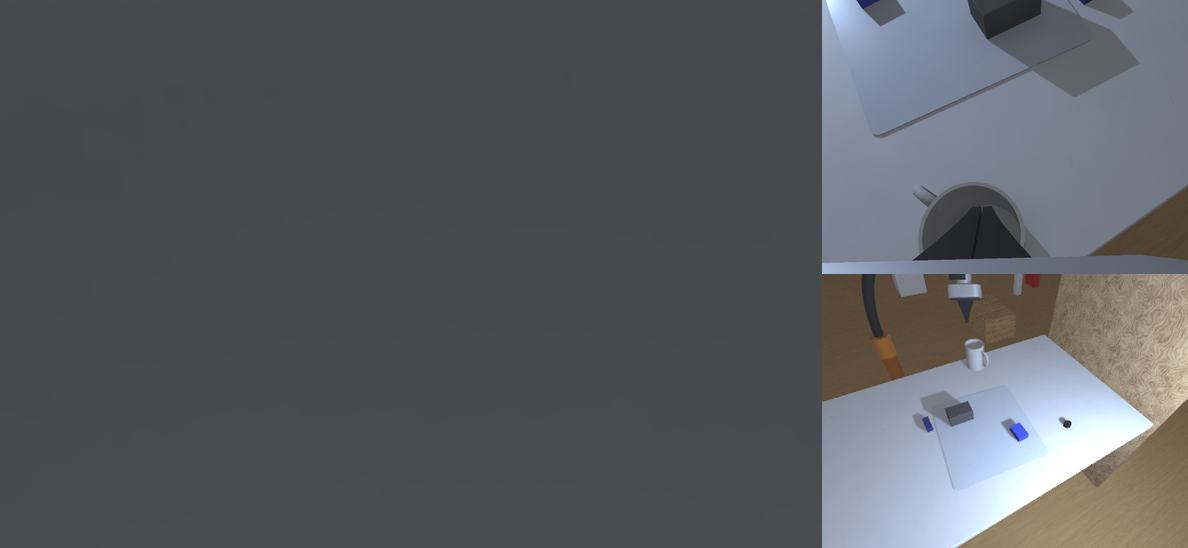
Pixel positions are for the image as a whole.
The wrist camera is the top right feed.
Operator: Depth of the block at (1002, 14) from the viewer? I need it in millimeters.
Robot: approximately 389 millimeters
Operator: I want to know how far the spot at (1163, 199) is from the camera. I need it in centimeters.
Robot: approximately 33.1 centimeters
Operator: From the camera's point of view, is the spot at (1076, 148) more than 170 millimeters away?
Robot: yes
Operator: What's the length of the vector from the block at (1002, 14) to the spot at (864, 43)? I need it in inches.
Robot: approximately 7.9 inches
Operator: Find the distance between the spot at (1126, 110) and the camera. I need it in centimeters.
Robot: approximately 37.0 centimeters
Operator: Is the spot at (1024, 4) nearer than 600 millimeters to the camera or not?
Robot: yes
